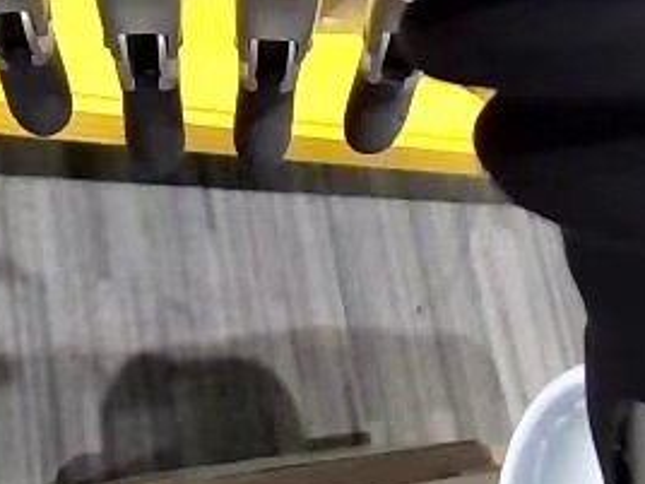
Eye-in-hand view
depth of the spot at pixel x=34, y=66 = 0.151 m
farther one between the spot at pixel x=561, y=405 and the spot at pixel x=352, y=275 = The spot at pixel x=352, y=275
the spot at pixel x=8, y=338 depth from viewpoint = 0.560 m
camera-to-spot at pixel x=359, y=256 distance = 0.774 m
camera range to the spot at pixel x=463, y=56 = 0.064 m
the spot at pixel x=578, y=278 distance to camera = 0.075 m
